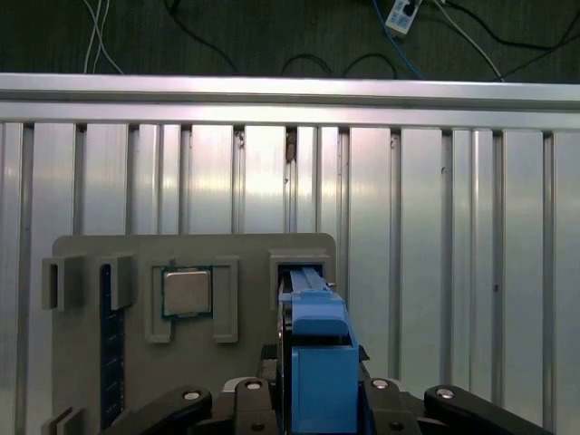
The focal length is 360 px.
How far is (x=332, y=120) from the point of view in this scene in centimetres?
27.5

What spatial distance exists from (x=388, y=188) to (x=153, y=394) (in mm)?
231

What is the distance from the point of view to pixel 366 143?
27.6 cm

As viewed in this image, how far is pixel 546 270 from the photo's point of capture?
0.28 meters

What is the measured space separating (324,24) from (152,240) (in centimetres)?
109.6

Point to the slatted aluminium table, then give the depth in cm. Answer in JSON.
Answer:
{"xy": [435, 227], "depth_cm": 27.5}

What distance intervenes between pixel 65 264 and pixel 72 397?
0.10 meters

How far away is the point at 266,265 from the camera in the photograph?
0.856ft

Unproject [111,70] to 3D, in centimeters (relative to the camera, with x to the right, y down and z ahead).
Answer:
(-55.5, -47.8, 112.4)

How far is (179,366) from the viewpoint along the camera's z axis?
0.26 metres

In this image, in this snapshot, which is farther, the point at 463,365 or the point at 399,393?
the point at 463,365

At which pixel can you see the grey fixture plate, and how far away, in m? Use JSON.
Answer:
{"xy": [101, 249], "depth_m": 0.261}

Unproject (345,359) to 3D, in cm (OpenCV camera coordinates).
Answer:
(1.8, 4.3, 11.2)

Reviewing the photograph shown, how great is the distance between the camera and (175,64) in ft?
3.69

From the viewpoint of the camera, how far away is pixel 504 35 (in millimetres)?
1145

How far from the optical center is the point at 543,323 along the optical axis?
27.5 cm

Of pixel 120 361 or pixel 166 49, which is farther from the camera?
pixel 166 49

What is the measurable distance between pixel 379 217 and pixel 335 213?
1.32 inches

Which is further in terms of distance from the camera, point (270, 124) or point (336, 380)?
point (270, 124)
